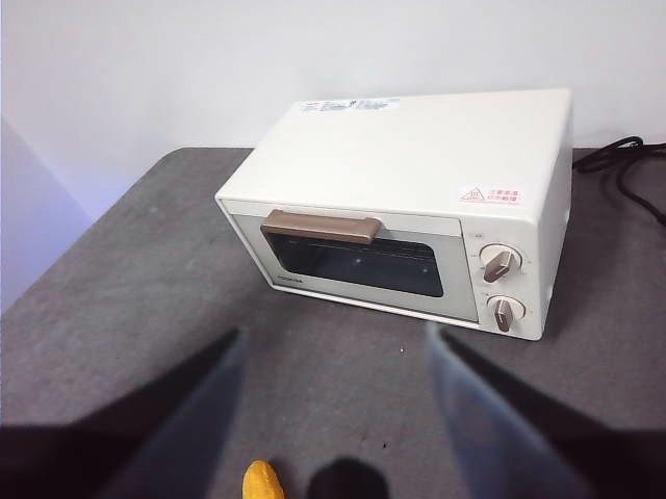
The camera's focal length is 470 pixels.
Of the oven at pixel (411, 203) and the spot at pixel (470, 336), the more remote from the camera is the spot at pixel (470, 336).
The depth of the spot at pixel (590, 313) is 538 mm.
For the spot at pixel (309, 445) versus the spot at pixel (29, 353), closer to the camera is the spot at pixel (309, 445).
